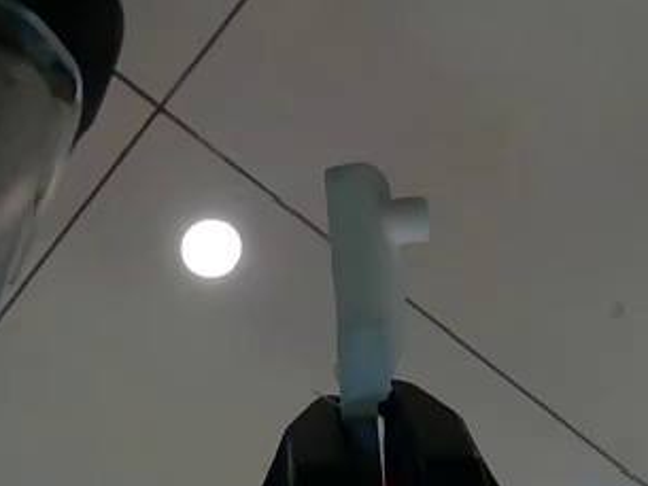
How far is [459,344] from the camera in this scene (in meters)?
0.712

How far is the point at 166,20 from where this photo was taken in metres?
0.603

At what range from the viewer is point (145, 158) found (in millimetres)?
628

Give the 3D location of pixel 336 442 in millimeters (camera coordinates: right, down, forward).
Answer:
(1, 21, 89)

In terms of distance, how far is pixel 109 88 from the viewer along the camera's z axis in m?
0.605

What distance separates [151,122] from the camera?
62.1cm

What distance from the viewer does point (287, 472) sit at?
8.4 centimetres

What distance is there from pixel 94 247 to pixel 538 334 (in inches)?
14.68

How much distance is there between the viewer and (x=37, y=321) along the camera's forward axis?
2.117ft

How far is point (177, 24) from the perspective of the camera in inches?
23.81

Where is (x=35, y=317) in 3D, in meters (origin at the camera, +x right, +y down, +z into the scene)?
(-0.221, 0.057, 0.644)

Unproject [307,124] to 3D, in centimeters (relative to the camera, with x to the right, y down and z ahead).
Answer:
(-1.3, -8.7, 64.2)

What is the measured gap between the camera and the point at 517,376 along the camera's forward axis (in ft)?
2.421
